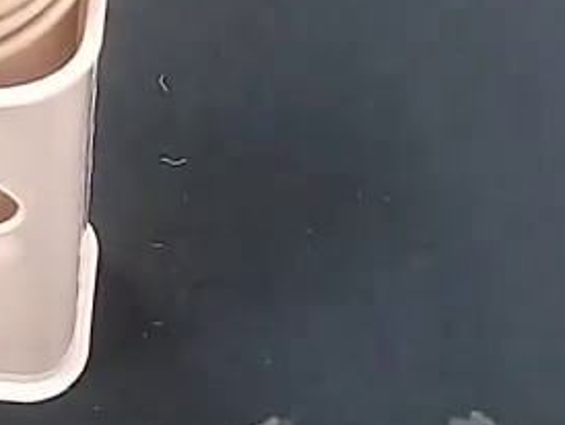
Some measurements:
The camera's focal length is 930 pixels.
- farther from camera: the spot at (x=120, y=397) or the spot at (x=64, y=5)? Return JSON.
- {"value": "spot at (x=120, y=397)"}
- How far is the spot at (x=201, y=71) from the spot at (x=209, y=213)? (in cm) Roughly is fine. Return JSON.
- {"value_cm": 6}
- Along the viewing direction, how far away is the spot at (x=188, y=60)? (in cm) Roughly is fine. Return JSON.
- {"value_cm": 36}
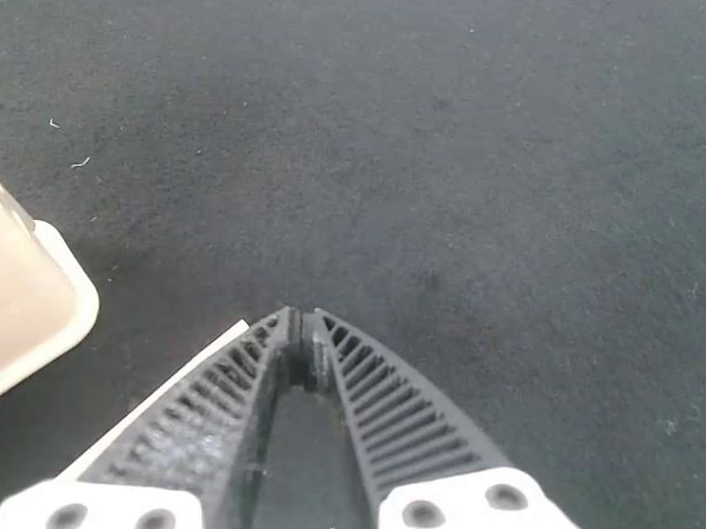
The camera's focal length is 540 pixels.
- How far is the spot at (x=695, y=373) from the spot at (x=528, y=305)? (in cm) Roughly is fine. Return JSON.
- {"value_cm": 6}
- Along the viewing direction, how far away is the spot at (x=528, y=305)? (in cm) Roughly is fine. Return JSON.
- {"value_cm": 20}
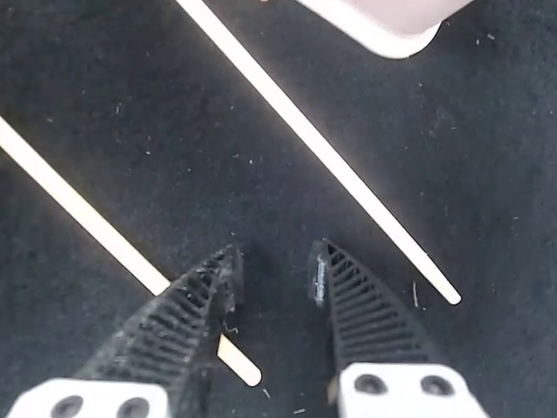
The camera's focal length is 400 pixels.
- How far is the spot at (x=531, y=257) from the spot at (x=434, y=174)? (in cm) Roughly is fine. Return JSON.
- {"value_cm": 5}
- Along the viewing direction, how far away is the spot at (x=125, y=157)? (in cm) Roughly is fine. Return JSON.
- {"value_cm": 12}
